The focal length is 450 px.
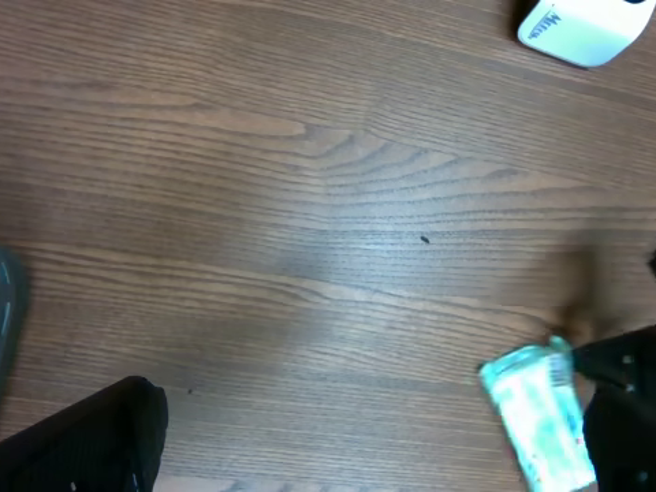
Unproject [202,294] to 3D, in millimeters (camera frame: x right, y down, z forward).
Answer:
(-94, 37, 350)

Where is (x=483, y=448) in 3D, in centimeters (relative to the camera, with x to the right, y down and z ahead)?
(13.4, 17.6, 36.9)

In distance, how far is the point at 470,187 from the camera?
372 mm

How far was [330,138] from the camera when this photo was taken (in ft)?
1.183

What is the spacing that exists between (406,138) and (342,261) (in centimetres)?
11.6

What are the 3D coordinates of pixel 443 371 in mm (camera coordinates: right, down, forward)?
(98, 106, 367)

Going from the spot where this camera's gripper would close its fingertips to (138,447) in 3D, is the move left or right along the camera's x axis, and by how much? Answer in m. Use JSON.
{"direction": "left", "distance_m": 0.047}

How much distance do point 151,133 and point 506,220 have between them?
0.971 ft

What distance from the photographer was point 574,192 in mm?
381

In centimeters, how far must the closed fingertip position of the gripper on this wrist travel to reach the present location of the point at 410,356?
28.2

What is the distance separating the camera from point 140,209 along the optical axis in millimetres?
346

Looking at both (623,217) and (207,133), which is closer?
(207,133)

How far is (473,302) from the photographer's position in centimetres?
37.0

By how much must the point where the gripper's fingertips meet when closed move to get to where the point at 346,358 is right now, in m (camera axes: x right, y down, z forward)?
(0.007, 0.057, 0.265)

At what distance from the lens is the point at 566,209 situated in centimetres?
38.0

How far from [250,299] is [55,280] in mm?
139

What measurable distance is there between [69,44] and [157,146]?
0.096m

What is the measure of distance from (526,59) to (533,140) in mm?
72

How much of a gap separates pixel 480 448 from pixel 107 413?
363 millimetres

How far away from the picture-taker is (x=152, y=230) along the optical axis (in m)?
0.347

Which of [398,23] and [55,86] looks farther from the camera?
[398,23]

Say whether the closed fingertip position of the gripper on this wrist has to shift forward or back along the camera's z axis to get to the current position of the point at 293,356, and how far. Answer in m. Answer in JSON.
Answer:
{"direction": "forward", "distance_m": 0.261}

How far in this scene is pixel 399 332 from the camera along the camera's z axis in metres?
0.364

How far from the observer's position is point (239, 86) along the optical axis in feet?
1.164

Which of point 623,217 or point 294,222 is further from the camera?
point 623,217
